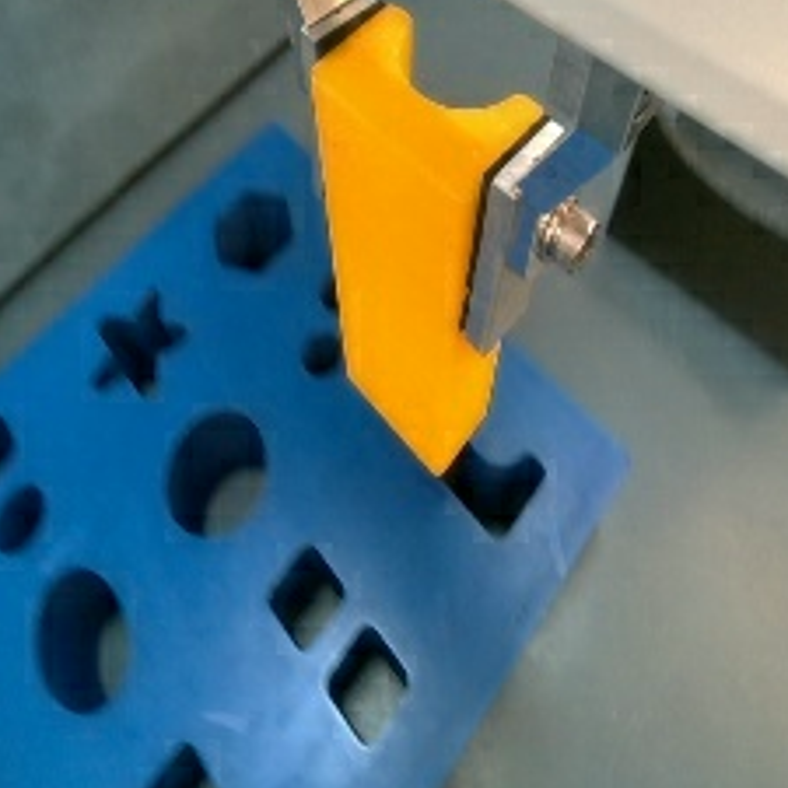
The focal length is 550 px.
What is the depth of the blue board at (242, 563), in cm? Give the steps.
Actual span ≈ 22.6 cm
Edges: (22, 358), (453, 759)
Apparent span = √((453 − 22)² + (759 − 358)²) = 589 px
Distance = focal length × actual span ÷ apparent span = 550 × 22.6 ÷ 589 = 21.1 cm
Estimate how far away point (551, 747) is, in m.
0.220
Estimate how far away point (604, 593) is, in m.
0.242
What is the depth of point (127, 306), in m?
0.262
